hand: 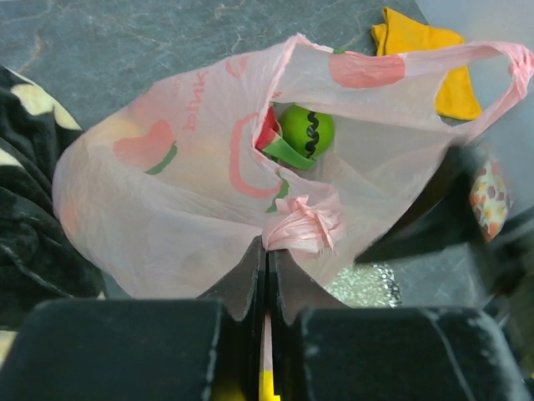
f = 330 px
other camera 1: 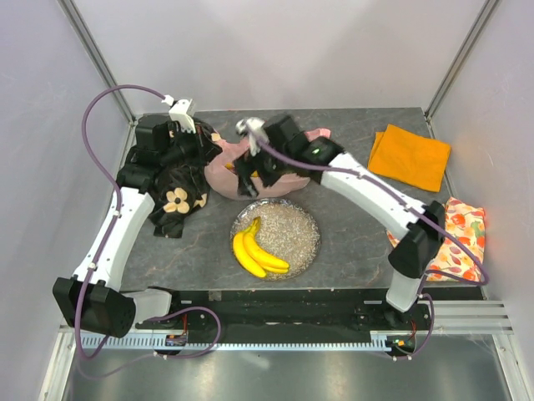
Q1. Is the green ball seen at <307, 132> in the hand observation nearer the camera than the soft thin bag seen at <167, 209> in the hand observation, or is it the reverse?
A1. The soft thin bag.

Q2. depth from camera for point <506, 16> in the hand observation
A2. About 662 millimeters.

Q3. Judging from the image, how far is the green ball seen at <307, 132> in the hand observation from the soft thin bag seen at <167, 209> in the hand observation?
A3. About 232 millimeters.

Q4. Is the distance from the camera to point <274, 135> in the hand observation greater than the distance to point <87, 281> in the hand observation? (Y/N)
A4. Y.

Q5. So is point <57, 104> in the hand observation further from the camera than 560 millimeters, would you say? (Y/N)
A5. N.

